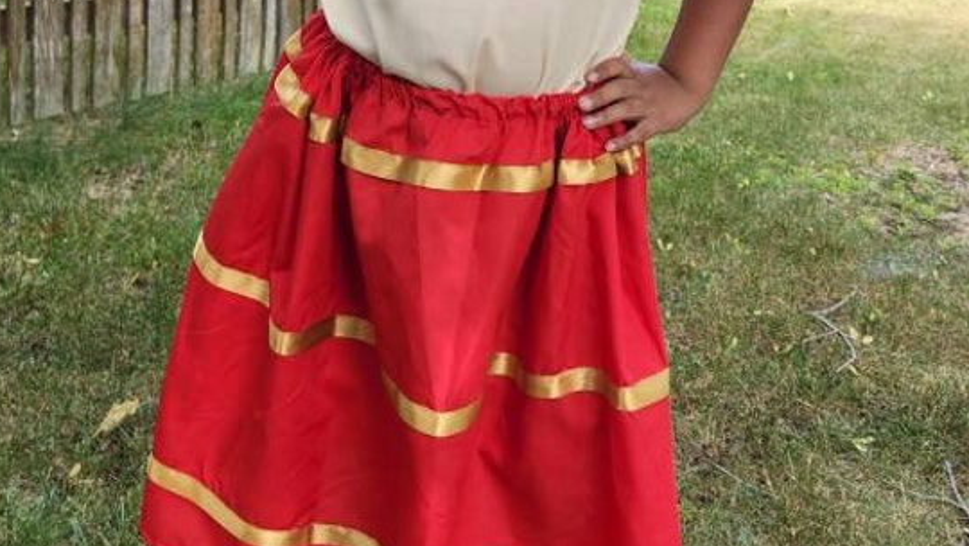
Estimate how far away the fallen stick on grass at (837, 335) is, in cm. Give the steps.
Edge pixels: (849, 292), (855, 371)
Real size ≈ 22.0 cm
Size in the image = √((855 - 849)² + (371 - 292)²) = 79 px
Focal length ≈ 1160 px
Distance from the camera = focal length · real size / size in the image = 1160 · 22.0 / 79 = 323.0 cm
